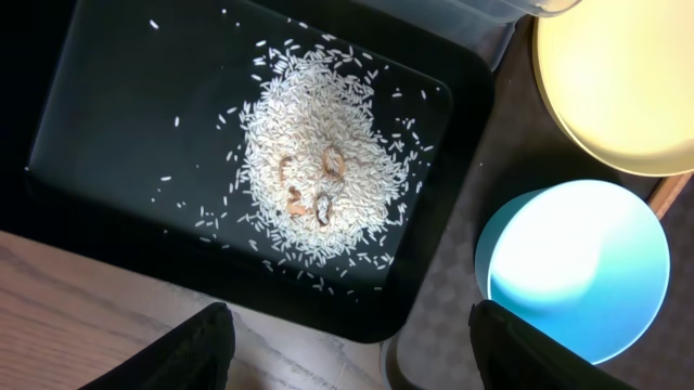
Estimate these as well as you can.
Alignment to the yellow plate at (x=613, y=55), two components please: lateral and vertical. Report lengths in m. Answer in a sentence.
The in-plane displacement between the gripper axis and the yellow plate amounts to 0.187m to the right and 0.053m up.
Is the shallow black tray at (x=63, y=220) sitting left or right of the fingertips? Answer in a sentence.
Measured against the claw, the shallow black tray at (x=63, y=220) lies left.
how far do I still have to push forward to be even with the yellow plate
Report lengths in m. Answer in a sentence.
The forward offset of the yellow plate from the gripper's fingertips along the tool axis is 0.194m.
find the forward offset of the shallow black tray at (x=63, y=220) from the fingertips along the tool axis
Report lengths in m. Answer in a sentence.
Along where the gripper points, the separation between its tips and the shallow black tray at (x=63, y=220) is 0.121m.
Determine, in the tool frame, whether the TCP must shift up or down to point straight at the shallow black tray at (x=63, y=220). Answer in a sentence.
In the end effector's frame, the vertical direction toward the shallow black tray at (x=63, y=220) is down.
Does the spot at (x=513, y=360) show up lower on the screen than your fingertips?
Yes.
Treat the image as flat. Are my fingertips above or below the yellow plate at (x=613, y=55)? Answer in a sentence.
The fingertips appear below the yellow plate at (x=613, y=55) in the image.
